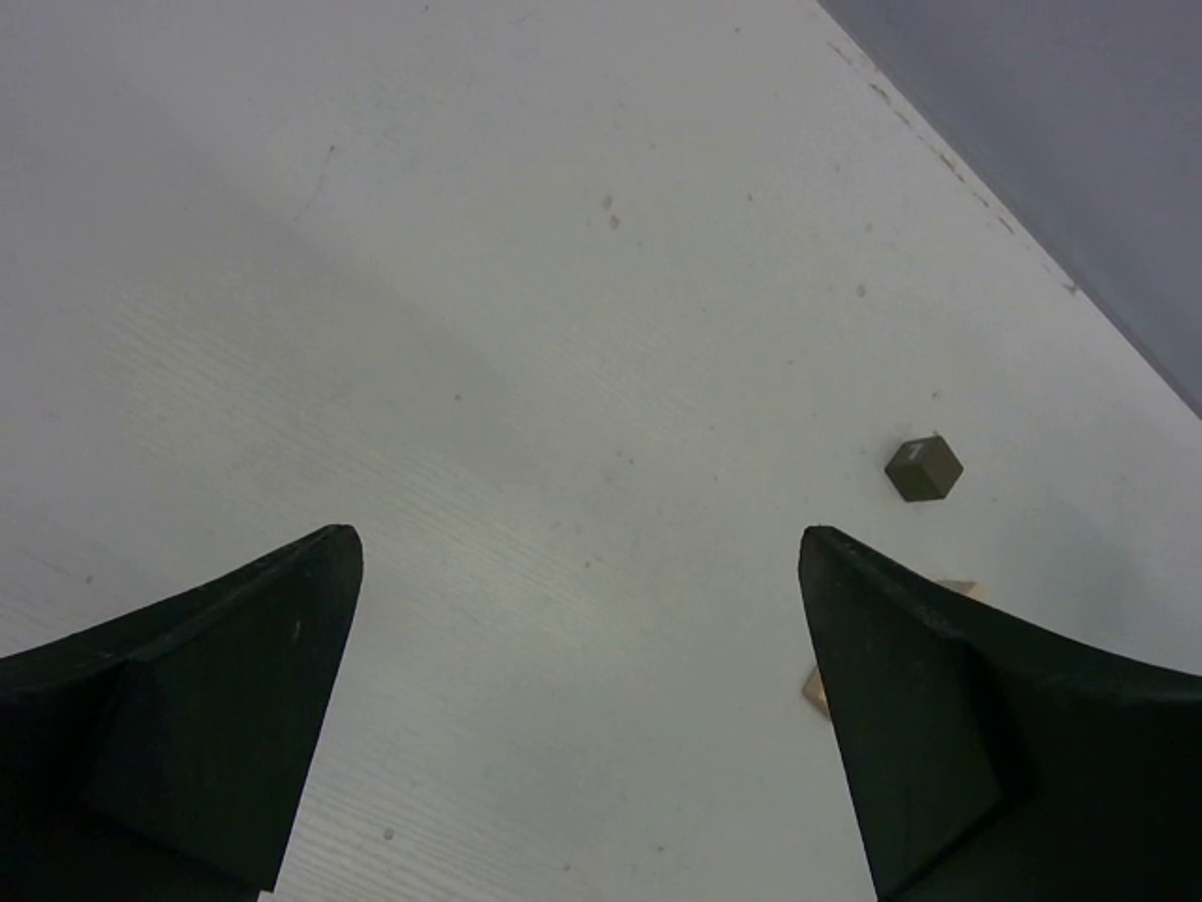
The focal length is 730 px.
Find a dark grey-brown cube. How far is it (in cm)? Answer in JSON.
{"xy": [924, 468], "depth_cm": 44.5}
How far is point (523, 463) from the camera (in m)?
0.354
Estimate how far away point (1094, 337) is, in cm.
60.2
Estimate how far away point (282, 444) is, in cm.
30.5
